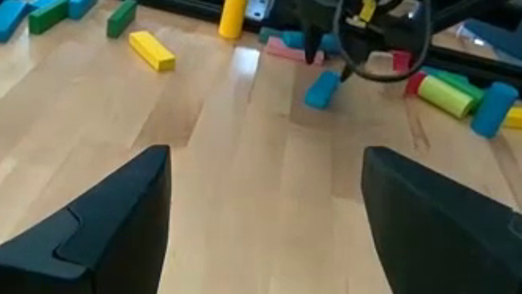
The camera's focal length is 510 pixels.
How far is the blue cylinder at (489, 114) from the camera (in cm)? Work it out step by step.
Physical size ≈ 6.4 cm
Edges: (478, 134), (507, 85)
Size in pixels = √((507 - 478)² + (134 - 85)²) = 57 px
Distance from the camera = focal length × physical size / size in pixels = 510 × 6.4 / 57 = 57.3 cm
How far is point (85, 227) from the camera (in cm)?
6.9
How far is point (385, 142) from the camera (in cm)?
54.1
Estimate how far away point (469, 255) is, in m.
0.068
